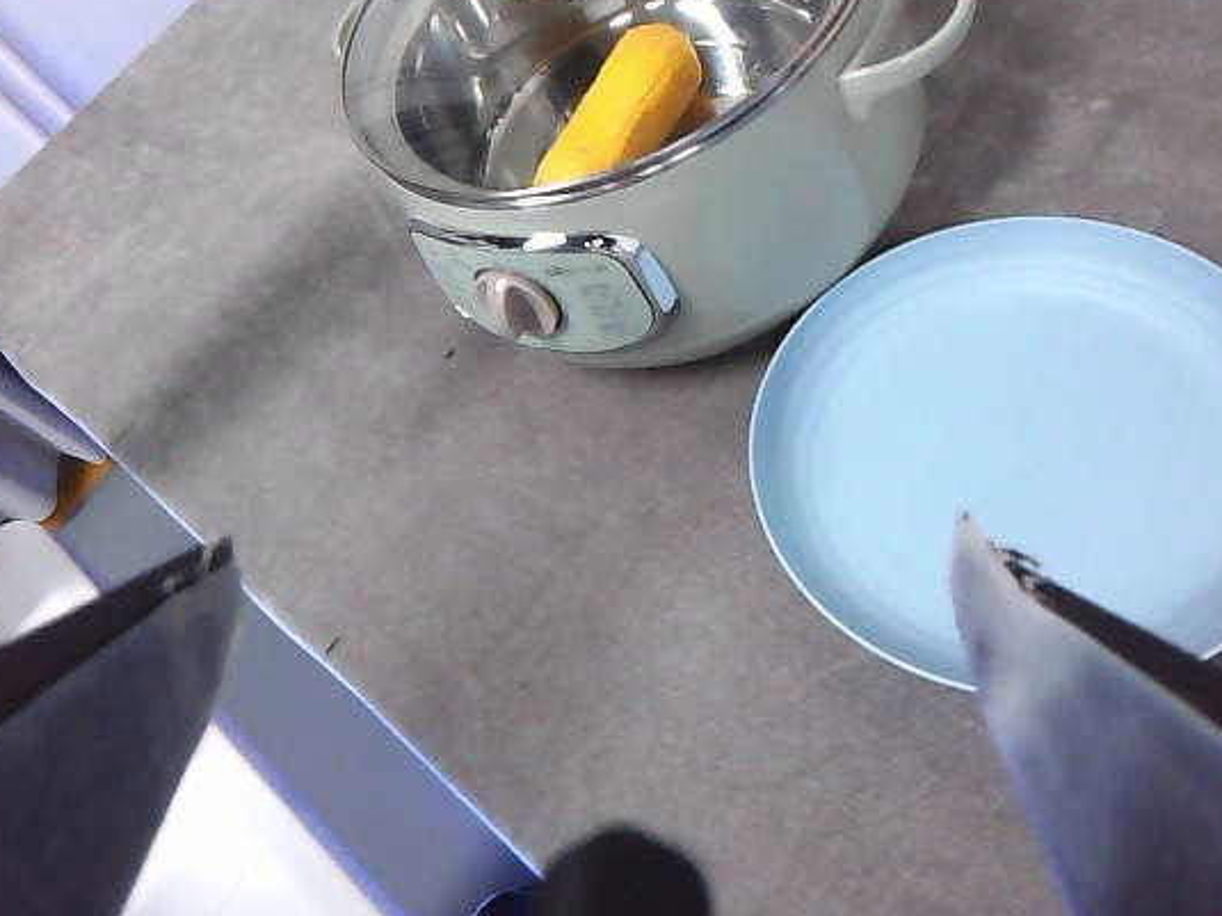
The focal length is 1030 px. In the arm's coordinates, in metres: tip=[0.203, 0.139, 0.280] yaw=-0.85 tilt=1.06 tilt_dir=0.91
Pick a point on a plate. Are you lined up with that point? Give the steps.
Plate: at (1047, 430)
Going straight down, the gripper lands: below the picture
Offset right in the picture ~ 0.099 m
Offset up in the picture ~ 0.166 m
Picture right, in the arm's axes = (cos(yaw), sin(yaw)) = (cos(-0.85), sin(-0.85)) = (0.660, -0.751)
Picture up, in the arm's axes = (-sin(yaw), cos(yaw)) = (0.751, 0.660)
Move = offset right * picture right + offset up * picture up = 0.099 * (0.660, -0.751) + 0.166 * (0.751, 0.660) = (0.190, 0.035) m
Target = tip + move = (0.203, 0.139) + (0.190, 0.035) = (0.393, 0.174) m
Length of the move = sqrt(0.190**2 + 0.035**2) = 0.193 m
Lined up (within 0.02 m)? 0.193 >= 0.02, so no
